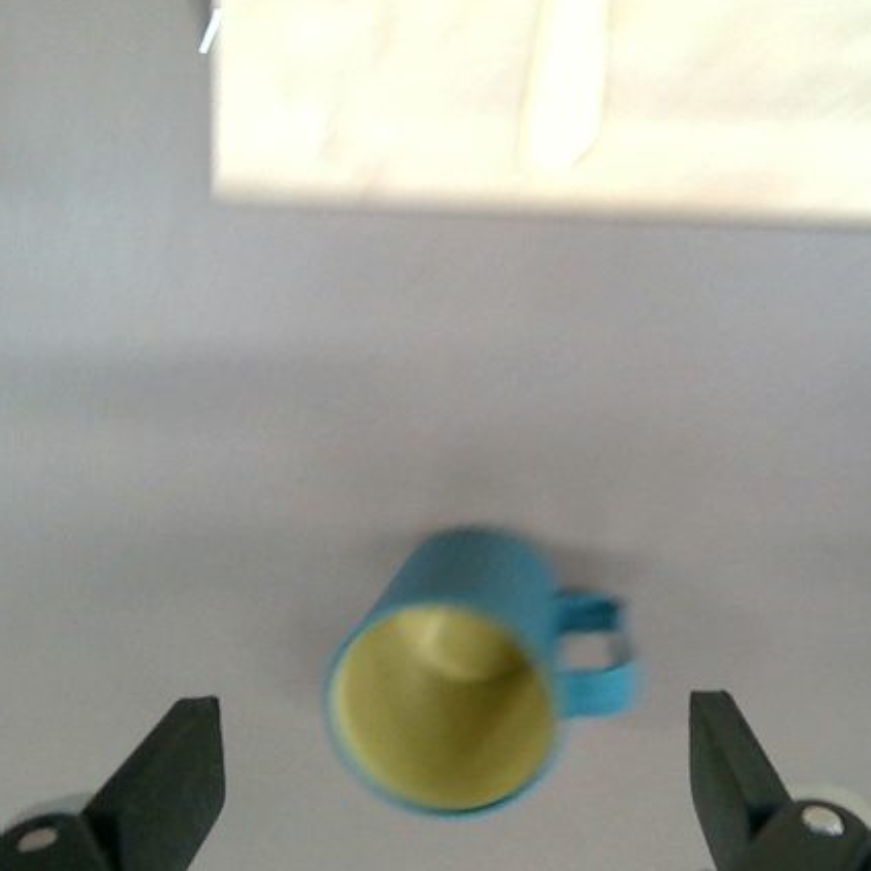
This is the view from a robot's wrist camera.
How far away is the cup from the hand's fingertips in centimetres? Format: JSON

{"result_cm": 19.6}

